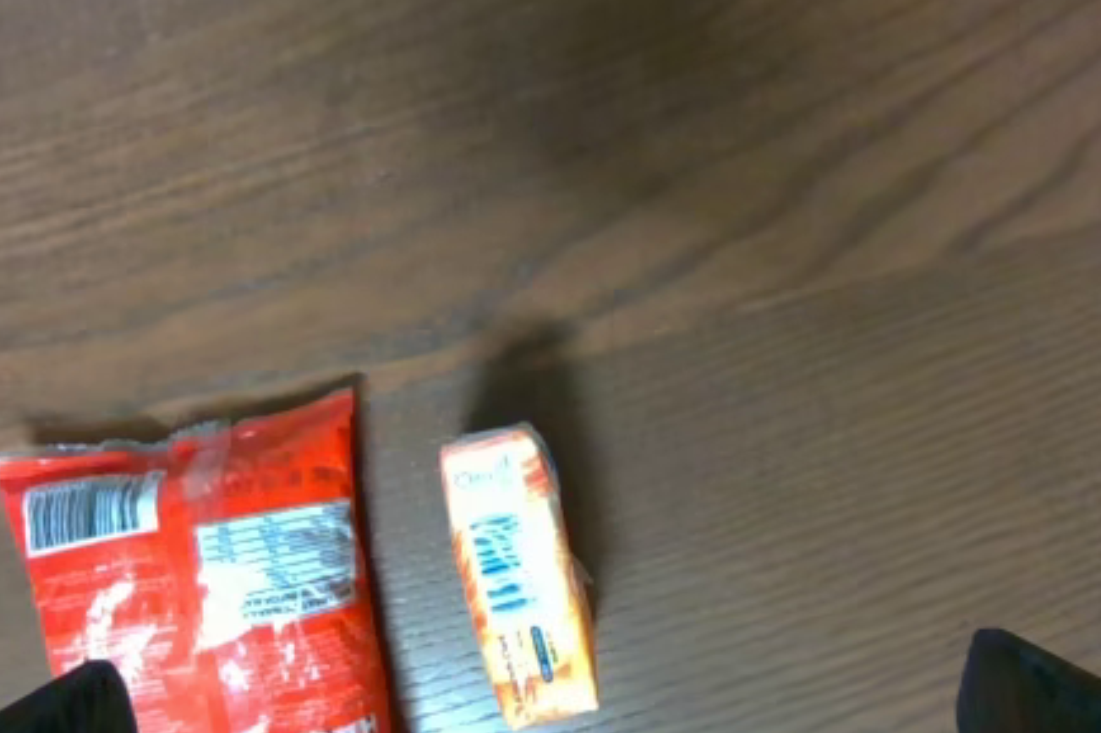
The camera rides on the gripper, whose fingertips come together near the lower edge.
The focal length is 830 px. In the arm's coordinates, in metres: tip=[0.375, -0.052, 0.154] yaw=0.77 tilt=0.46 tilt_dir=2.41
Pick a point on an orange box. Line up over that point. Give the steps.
Orange box: at (513, 556)
Where the gripper would land: (542, 569)
Offset right in the picture ≈ -0.007 m
Offset up in the picture ≈ 0.003 m
Picture right, in the arm's axes = (cos(yaw), sin(yaw)) = (cos(0.77), sin(0.77)) = (0.718, 0.696)
Picture up, in the arm's axes = (-sin(yaw), cos(yaw)) = (-0.696, 0.718)
Move = offset right · picture right + offset up · picture up = -0.007 · (0.718, 0.696) + 0.003 · (-0.696, 0.718) = (-0.007, -0.003) m
Goal = tip + move = (0.375, -0.052) + (-0.007, -0.003) = (0.368, -0.055) m
Distance to move = √((-0.007)² + (-0.003)²) = 0.008 m
Lined up to begin with (within 0.02 m)? 0.008 < 0.02, so yes
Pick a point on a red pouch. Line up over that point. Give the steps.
Red pouch: at (186, 533)
Where the gripper would land: (542, 569)
Offset right in the picture ≈ -0.101 m
Offset up in the picture ≈ 0.005 m
Picture right, in the arm's axes = (cos(yaw), sin(yaw)) = (cos(0.77), sin(0.77)) = (0.718, 0.696)
Picture up, in the arm's axes = (-sin(yaw), cos(yaw)) = (-0.696, 0.718)
Move = offset right · picture right + offset up · picture up = -0.101 · (0.718, 0.696) + 0.005 · (-0.696, 0.718) = (-0.076, -0.067) m
Goal = tip + move = (0.375, -0.052) + (-0.076, -0.067) = (0.299, -0.119) m
Distance to move = √((-0.076)² + (-0.067)²) = 0.101 m
Lined up to begin with (within 0.02 m)? 0.101 ≥ 0.02, so no
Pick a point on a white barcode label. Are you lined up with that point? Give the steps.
White barcode label: at (84, 511)
Where the gripper would land: (542, 569)
Offset right in the picture ≈ -0.132 m
Offset up in the picture ≈ 0.011 m
Picture right, in the arm's axes = (cos(yaw), sin(yaw)) = (cos(0.77), sin(0.77)) = (0.718, 0.696)
Picture up, in the arm's axes = (-sin(yaw), cos(yaw)) = (-0.696, 0.718)
Move = offset right · picture right + offset up · picture up = -0.132 · (0.718, 0.696) + 0.011 · (-0.696, 0.718) = (-0.102, -0.084) m
Goal = tip + move = (0.375, -0.052) + (-0.102, -0.084) = (0.273, -0.136) m
Distance to move = √((-0.102)² + (-0.084)²) = 0.132 m
Lined up (within 0.02 m)? 0.132 ≥ 0.02, so no
